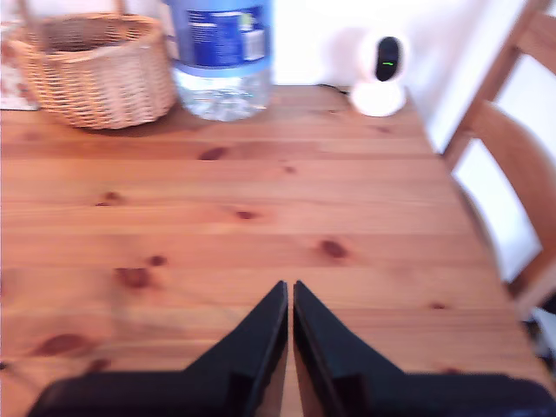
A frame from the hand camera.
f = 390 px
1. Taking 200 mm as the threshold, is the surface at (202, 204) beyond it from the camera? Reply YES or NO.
YES.
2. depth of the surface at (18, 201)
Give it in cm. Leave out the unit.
47.3
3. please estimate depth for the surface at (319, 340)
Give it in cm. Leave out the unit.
9.1
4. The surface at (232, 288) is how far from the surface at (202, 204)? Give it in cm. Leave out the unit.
13.5
